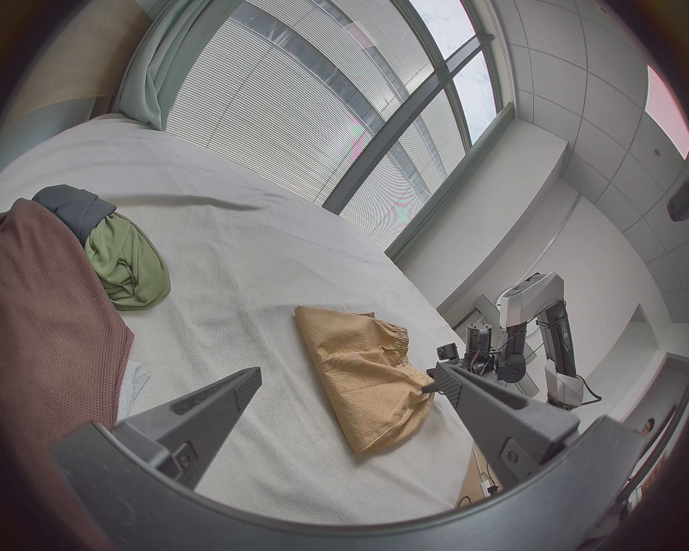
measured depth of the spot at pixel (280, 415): 175 mm.
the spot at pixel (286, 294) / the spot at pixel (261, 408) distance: 205 mm.
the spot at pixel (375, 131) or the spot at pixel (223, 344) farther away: The spot at pixel (375, 131).
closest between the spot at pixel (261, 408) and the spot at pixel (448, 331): The spot at pixel (261, 408).
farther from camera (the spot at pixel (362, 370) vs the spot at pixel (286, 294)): The spot at pixel (286, 294).
